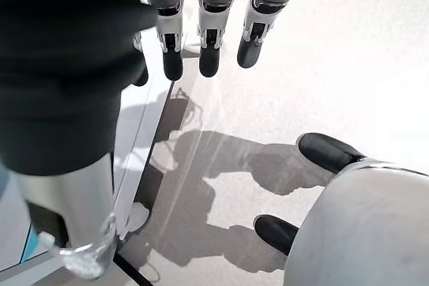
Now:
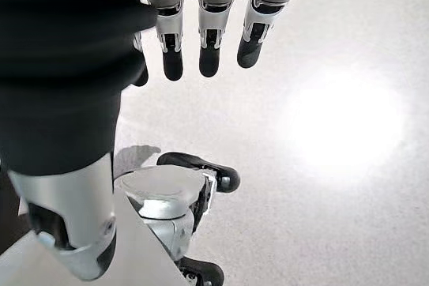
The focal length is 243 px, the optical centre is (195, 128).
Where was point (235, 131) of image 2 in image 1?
[411, 132]
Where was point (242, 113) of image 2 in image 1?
[427, 113]
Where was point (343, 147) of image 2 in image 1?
out of view
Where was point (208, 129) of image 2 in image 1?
[372, 120]
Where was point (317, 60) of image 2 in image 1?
out of view
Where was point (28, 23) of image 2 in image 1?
on the gripper
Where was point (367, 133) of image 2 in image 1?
out of view
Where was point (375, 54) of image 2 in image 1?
out of view
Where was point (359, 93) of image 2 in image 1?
out of view
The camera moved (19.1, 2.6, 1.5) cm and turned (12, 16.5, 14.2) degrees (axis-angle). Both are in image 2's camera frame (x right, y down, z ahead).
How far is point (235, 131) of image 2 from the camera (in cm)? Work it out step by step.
In image 1: (411, 132)
Lens distortion: small
Without the rotation = (411, 132) rotated by (-12, -16.5, -14.2) degrees = (311, 141)
Parallax in x = 311 - 235 = 76 px
Pixels from centre = 311 - 195 = 116 px
Depth = (focal length * move right - pixels from centre * move ahead) / parallax = (243 * 19.1 - 116 * 1.5) / 76 = (4641.3 - 174) / 76 = 4467.3 / 76 = 58.8 cm
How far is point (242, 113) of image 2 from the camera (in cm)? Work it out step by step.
In image 1: (427, 113)
Lens distortion: small
Without the rotation = (427, 113) rotated by (-12, -16.5, -14.2) degrees = (316, 124)
Parallax in x = 316 - 242 = 74 px
Pixels from centre = 316 - 195 = 121 px
Depth = (focal length * move right - pixels from centre * move ahead) / parallax = (243 * 19.1 - 121 * 1.5) / 74 = (4641.3 - 181.5) / 74 = 4459.8 / 74 = 60.3 cm
